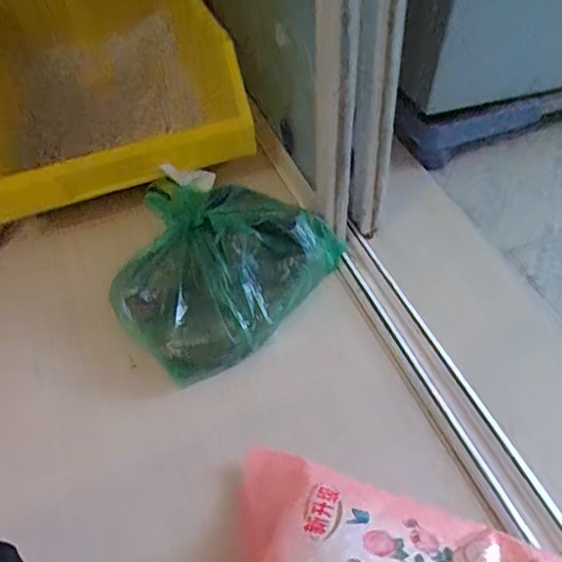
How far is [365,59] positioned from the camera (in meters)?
0.592

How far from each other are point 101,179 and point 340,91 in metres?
0.355

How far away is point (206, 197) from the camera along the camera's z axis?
771 millimetres

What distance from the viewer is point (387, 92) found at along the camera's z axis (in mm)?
642

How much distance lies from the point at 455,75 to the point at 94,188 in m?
0.552

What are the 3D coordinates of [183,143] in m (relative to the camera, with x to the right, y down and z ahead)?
(-0.133, -0.188, 0.752)

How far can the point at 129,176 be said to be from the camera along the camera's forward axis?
77.7cm

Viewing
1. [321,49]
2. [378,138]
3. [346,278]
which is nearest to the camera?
[321,49]

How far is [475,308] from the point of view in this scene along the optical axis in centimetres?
82.8

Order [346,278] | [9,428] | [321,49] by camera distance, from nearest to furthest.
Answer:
[321,49] → [346,278] → [9,428]

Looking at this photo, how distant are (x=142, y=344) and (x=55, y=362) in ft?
1.325

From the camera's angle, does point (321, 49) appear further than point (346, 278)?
No

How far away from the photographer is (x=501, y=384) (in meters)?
0.782

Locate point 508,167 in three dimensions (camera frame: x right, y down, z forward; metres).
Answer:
(0.377, -0.188, 0.908)

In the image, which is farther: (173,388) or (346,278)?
(346,278)

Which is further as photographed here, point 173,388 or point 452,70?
point 452,70

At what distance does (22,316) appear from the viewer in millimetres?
931

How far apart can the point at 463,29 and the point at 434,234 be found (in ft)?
0.938

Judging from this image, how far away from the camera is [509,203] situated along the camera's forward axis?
2.799 ft

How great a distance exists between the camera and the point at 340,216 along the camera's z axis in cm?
75.7

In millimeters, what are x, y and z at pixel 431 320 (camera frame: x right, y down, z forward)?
(240, 63, 873)

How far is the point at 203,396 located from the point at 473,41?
621 millimetres

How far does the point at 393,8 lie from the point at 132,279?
433 millimetres
